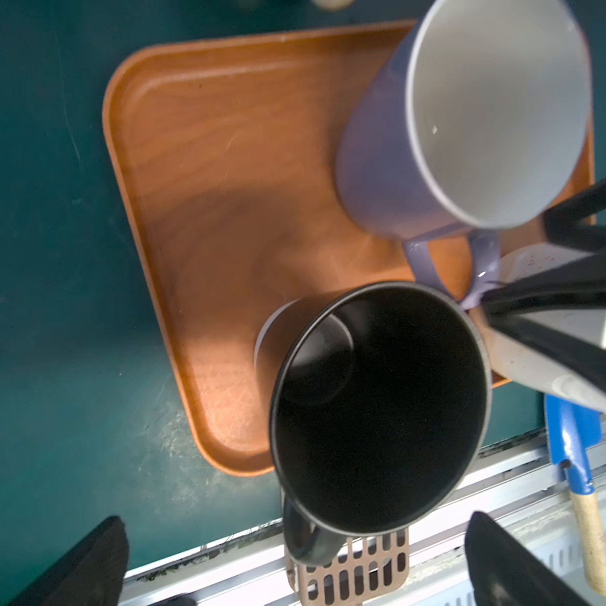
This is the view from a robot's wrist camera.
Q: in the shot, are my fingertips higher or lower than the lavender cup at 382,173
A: lower
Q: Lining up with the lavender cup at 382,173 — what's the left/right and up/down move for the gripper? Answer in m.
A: right by 0.037 m; up by 0.073 m
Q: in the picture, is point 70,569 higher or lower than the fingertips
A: lower
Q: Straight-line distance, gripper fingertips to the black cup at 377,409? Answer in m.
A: 0.094 m
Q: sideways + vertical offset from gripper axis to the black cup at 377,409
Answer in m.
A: right by 0.043 m; down by 0.034 m
